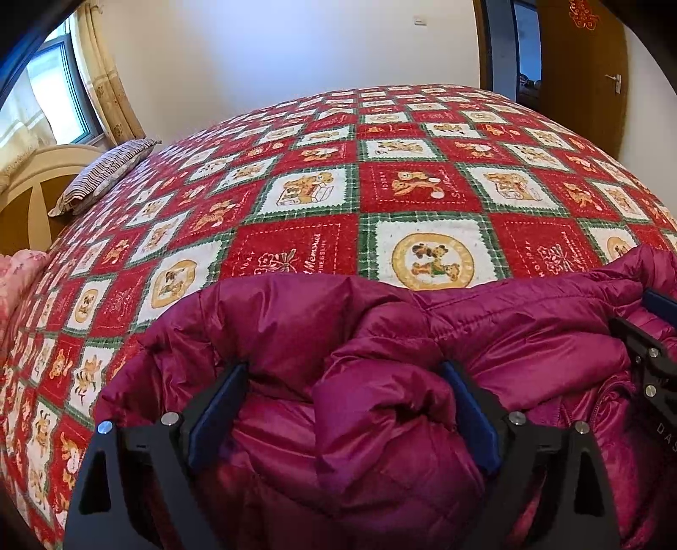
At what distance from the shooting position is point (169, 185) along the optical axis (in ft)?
1.24

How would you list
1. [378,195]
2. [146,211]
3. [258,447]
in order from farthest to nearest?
1. [146,211]
2. [378,195]
3. [258,447]

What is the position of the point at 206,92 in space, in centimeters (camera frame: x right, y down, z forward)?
(-98.5, -145.8, 129.9)

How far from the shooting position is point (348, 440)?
0.219ft

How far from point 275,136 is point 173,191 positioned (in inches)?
8.14

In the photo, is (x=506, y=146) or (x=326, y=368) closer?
(x=326, y=368)

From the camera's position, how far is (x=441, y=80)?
1.32 meters

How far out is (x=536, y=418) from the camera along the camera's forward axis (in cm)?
7.1

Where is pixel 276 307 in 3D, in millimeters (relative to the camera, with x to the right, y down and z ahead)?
(-25, 6, 99)

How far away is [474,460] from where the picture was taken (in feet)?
0.20

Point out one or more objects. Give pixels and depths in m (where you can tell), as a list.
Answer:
- magenta puffer jacket [381,381]: 0.077 m
- red-and-green bear-print bedspread [296,237]: 0.178 m
- striped pillow [106,178]

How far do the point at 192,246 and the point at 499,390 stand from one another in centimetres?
24.6

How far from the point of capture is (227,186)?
27.9 centimetres

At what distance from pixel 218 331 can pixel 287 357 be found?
1.27 inches

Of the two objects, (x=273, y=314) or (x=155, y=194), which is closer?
(x=273, y=314)

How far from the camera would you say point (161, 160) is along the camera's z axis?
65.6 cm

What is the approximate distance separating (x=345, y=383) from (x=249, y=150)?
436 mm

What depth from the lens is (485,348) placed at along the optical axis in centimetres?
9.8
